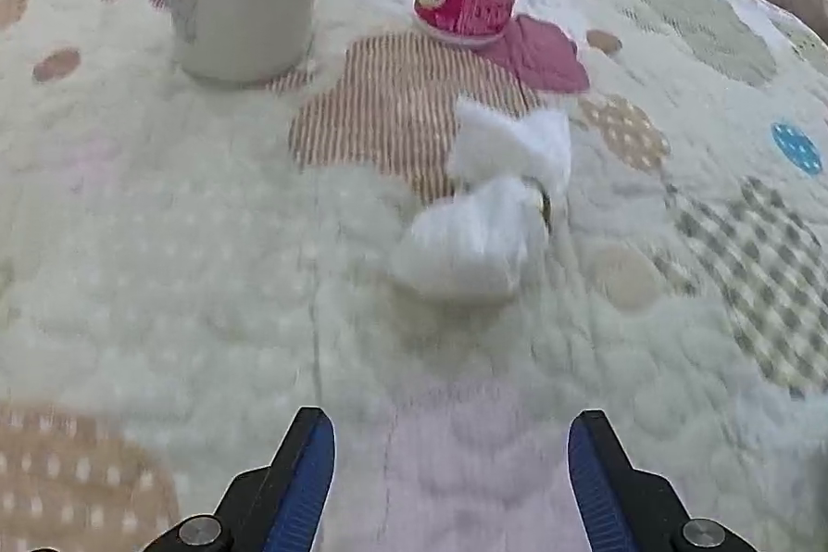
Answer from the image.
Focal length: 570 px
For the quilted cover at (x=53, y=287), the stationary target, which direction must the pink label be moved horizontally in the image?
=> left
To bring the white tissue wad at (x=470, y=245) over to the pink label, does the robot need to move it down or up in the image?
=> up
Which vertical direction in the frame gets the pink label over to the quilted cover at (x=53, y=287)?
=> down
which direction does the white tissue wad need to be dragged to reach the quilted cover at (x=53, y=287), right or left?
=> left
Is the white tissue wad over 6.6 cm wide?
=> no
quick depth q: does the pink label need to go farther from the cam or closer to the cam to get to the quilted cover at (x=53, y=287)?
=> closer
